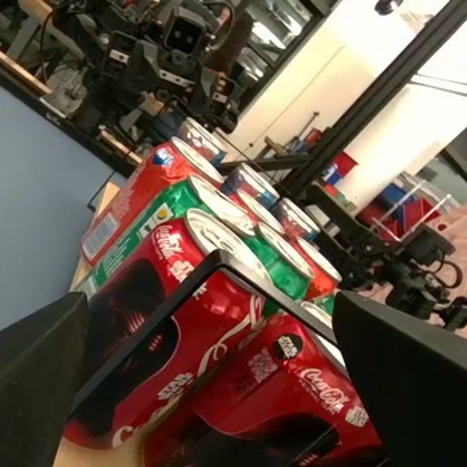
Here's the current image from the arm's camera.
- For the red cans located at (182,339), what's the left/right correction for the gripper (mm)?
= 6 to the left
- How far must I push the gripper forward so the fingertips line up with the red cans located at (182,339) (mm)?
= 57
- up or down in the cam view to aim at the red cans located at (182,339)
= down
